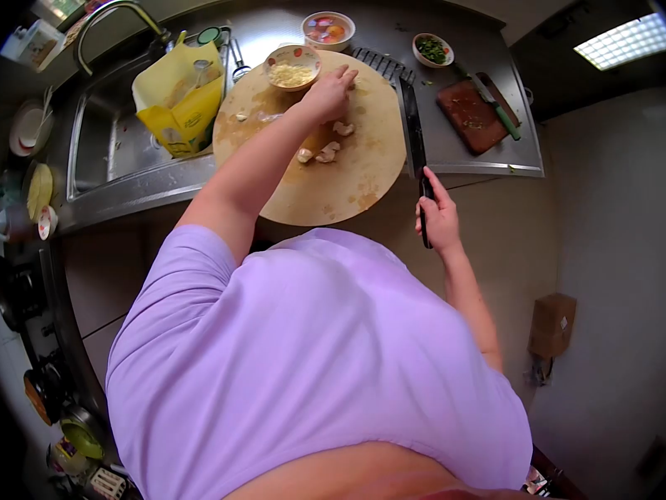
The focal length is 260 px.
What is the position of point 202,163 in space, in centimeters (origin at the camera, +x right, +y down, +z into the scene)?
(-30.2, -19.7, 51.3)

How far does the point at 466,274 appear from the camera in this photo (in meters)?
0.37

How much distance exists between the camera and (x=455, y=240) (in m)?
0.38

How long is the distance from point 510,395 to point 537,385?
7.611ft

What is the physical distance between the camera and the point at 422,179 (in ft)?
1.32

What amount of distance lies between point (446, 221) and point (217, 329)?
0.36 metres

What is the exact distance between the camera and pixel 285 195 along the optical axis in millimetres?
473

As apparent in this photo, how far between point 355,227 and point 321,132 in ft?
2.61

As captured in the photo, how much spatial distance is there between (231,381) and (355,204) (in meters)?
0.40

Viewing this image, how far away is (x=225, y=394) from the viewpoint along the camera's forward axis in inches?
4.96

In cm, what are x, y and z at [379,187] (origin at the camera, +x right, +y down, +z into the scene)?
(9.1, -12.1, 48.6)

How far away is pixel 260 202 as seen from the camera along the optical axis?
29.1cm

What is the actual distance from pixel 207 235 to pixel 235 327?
96 mm

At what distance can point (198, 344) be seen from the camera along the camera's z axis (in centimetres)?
14.3

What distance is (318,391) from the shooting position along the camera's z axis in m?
0.15

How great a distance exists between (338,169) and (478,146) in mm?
375

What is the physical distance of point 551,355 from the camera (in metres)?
1.42

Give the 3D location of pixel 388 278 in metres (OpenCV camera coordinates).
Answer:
(0.068, 0.036, 0.313)
